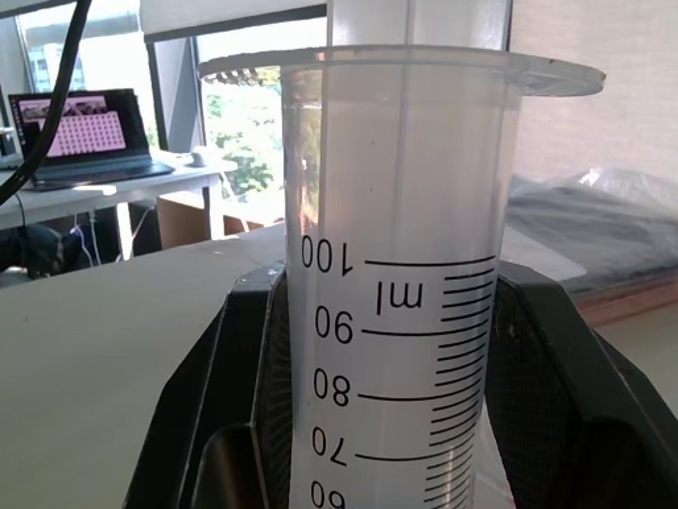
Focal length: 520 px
Camera distance of the syringe at x=408, y=326, in cm?
Around 7.3cm.

Report the depth value at the spot at x=285, y=106. (in cm)
Around 7.5cm.

What's the distance from my viewpoint to the spot at x=338, y=484, in cm?
Around 8.3cm.

